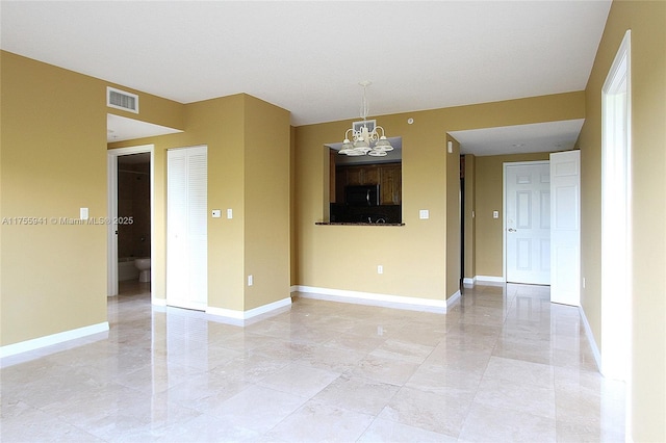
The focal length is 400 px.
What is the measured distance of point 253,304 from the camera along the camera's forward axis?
4.67 meters

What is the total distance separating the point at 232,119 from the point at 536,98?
354 centimetres

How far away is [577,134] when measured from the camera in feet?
17.3

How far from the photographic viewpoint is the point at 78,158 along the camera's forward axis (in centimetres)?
385

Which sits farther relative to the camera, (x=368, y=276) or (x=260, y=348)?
(x=368, y=276)

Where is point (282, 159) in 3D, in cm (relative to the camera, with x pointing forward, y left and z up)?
(521, 67, 82)

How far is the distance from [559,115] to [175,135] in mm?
4648

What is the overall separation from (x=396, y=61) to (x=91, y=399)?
11.5 feet

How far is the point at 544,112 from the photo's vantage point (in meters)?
4.56

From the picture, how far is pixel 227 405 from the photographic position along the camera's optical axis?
2496 millimetres

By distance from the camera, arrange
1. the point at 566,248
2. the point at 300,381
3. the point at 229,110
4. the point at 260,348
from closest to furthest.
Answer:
the point at 300,381 → the point at 260,348 → the point at 229,110 → the point at 566,248

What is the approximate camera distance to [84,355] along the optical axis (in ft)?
11.1

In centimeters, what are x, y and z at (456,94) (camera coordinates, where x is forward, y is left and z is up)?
(448, -140, 145)

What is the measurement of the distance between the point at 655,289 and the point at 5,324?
4484mm

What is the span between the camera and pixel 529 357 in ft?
11.1

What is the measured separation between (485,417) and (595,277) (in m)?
1.90

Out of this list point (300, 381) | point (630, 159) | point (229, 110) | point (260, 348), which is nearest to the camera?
point (630, 159)

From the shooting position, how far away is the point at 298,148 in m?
6.16

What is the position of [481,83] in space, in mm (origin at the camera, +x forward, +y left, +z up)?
(4133, -1551, 1442)

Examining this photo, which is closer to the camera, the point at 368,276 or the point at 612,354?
the point at 612,354

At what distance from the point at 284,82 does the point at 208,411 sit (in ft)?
10.3

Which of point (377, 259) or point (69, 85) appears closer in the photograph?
point (69, 85)

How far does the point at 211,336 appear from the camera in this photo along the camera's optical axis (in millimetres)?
3943
